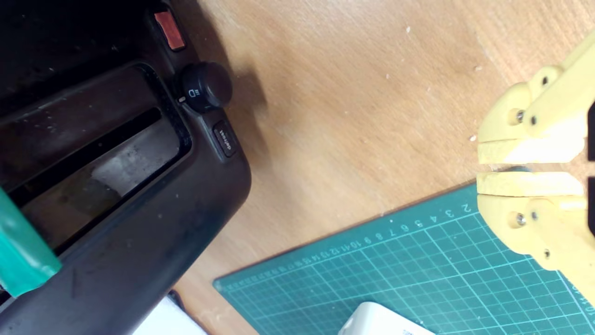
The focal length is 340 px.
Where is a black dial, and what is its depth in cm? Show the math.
Position in the image: (204, 86)
Endpoints: (183, 93), (229, 79)
Span in pixels = √((229 - 183)² + (93 - 79)²) = 48 px
Physical span ≈ 3.9 cm
Depth = focal length × physical span / span in pixels = 340 × 3.9 / 48 = 27.6 cm
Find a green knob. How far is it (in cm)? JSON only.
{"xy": [21, 246], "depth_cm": 14.9}
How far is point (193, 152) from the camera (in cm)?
27.4
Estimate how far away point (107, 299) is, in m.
0.210
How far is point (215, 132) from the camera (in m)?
0.295
